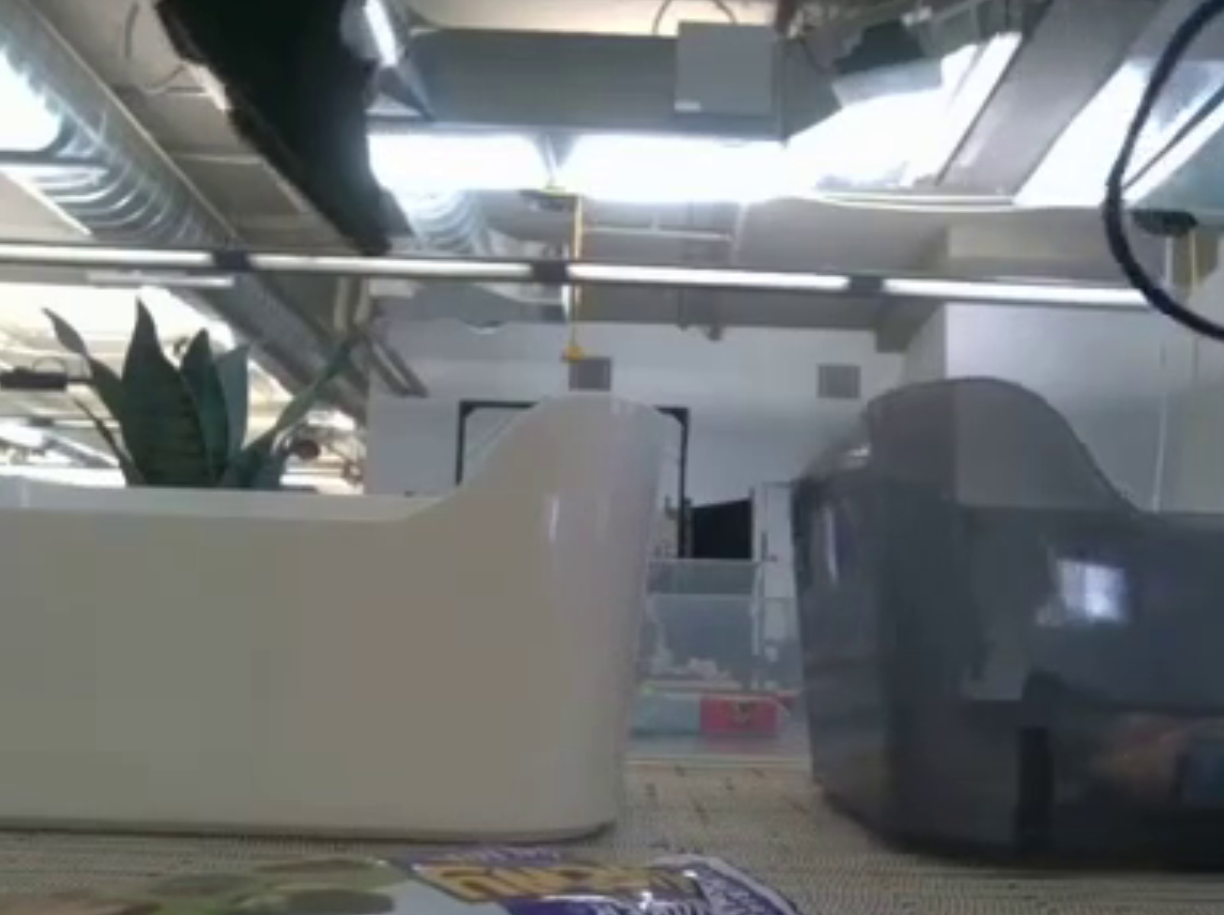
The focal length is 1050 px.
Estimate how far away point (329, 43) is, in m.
0.33
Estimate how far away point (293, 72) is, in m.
0.33
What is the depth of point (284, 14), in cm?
32.9
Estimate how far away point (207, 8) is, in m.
0.31
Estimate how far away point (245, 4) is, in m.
0.32
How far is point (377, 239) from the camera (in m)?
0.39
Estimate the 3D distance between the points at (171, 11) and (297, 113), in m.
0.04
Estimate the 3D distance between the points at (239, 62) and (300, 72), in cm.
1.8
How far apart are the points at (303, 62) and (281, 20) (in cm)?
1.4
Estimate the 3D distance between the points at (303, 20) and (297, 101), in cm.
2.4
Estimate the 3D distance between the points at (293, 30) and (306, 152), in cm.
3.7
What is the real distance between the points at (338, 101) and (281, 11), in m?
0.03
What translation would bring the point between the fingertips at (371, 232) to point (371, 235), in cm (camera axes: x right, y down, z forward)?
-0.5, -0.5, 1.9
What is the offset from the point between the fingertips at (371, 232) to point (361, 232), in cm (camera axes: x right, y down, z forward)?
-0.9, -0.6, 1.8
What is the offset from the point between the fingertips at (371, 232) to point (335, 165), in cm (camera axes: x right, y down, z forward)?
-0.3, -1.2, -3.0
